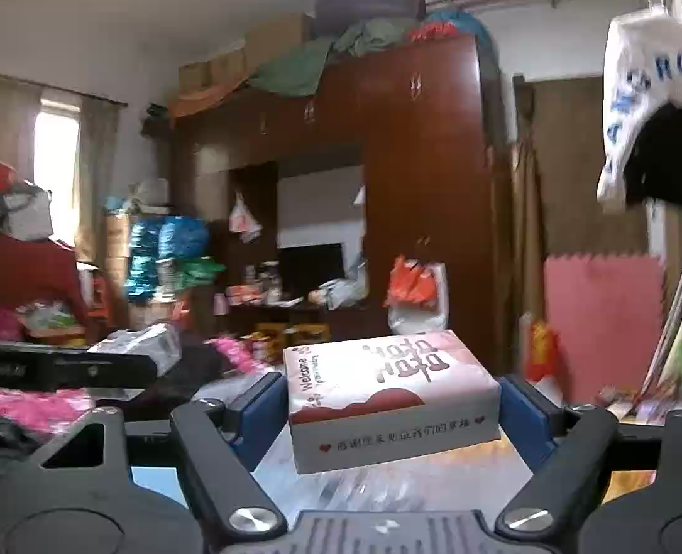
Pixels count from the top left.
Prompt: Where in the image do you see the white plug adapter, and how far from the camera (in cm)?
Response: This photo doesn't show any white plug adapter.

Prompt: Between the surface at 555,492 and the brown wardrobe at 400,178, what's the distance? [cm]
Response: 273 centimetres.

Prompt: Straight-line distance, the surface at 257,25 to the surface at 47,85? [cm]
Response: 189 centimetres.

